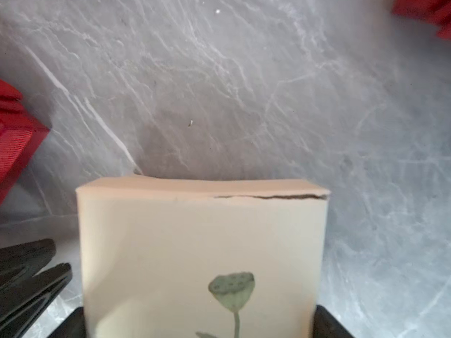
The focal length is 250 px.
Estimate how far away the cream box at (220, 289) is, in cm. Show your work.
Physical size ≈ 8.4 cm
Edge pixels: (82, 289), (318, 289)
Size in the image = 318 − 82 = 236 px
Distance from the camera = focal length × physical size ÷ size in the image = 250 × 8.4 ÷ 236 = 8.9 cm
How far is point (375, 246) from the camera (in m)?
0.132
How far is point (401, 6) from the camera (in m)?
0.108
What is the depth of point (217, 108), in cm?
12.9
